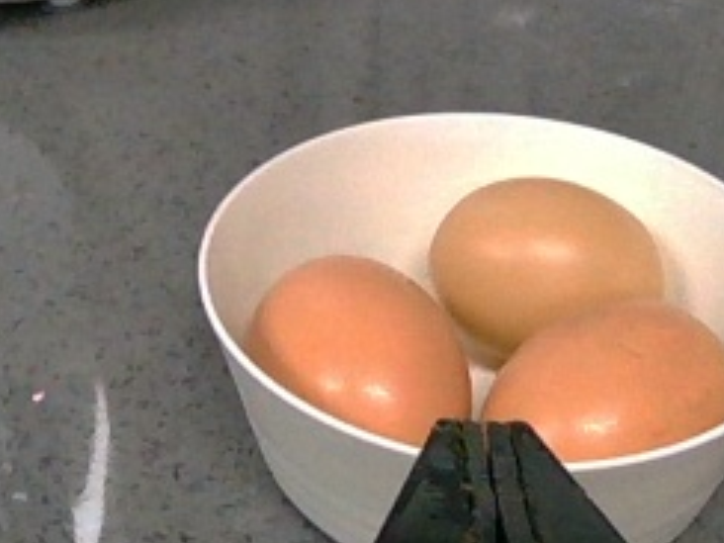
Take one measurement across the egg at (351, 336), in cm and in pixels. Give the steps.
Physical size ≈ 4.5 cm
Opposite edges: (267, 294), (469, 395)
Size in the image = √((469 - 267)² + (395 - 294)²) = 226 px
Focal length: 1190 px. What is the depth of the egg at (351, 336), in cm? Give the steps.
Depth = focal length · physical size / size in the image = 1190 · 4.5 / 226 = 23.7 cm
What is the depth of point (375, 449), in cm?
19.1
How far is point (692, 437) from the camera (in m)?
0.208
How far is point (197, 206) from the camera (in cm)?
33.9
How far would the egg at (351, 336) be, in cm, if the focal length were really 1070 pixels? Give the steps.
Depth = focal length · physical size / size in the image = 1070 · 4.5 / 226 = 21.3 cm
